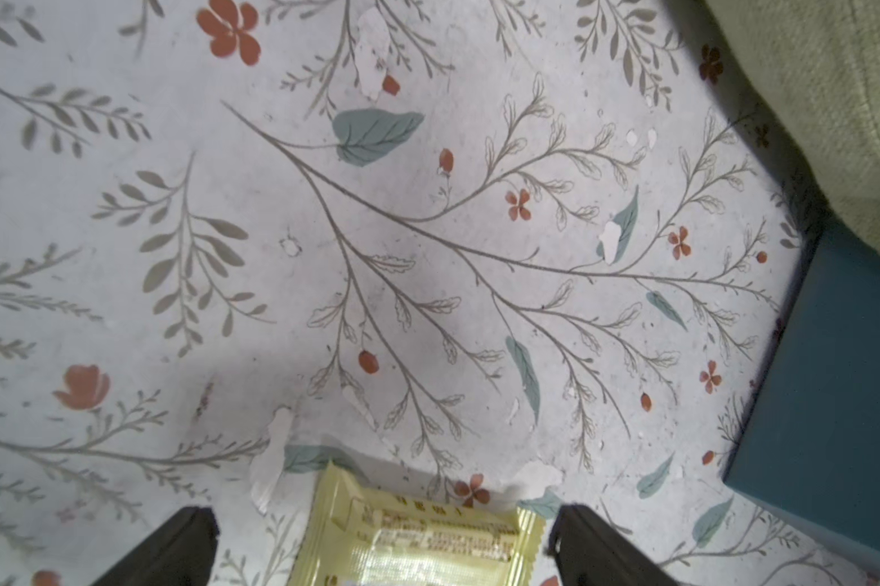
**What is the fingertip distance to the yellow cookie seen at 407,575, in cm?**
~3.1 cm

